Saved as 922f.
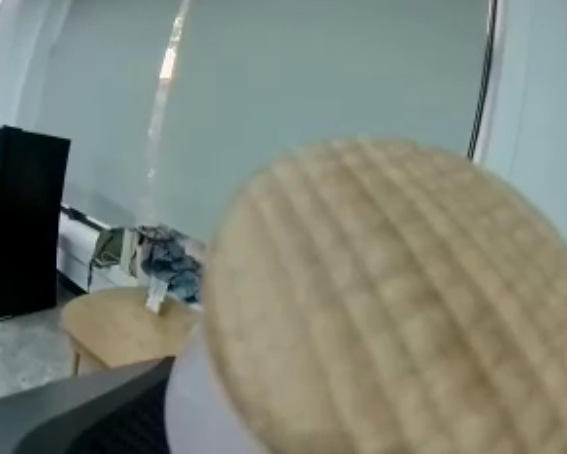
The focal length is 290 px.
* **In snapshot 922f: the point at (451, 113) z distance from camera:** 106 cm.
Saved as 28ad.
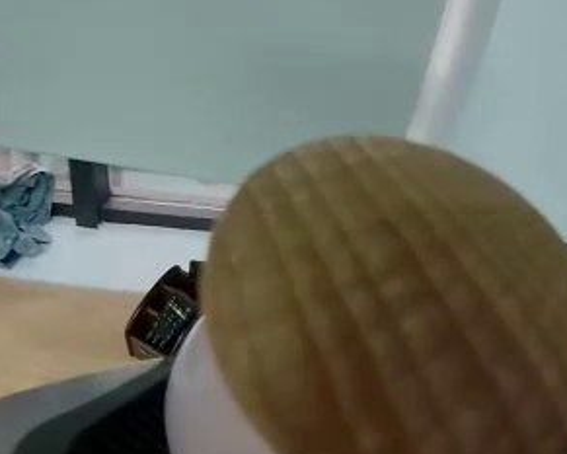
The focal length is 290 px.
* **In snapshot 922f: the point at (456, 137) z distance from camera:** 106 cm.
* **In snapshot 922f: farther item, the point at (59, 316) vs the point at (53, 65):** The point at (53, 65).
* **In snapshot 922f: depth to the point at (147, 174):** 179 cm.
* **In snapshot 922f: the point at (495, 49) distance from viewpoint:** 95 cm.
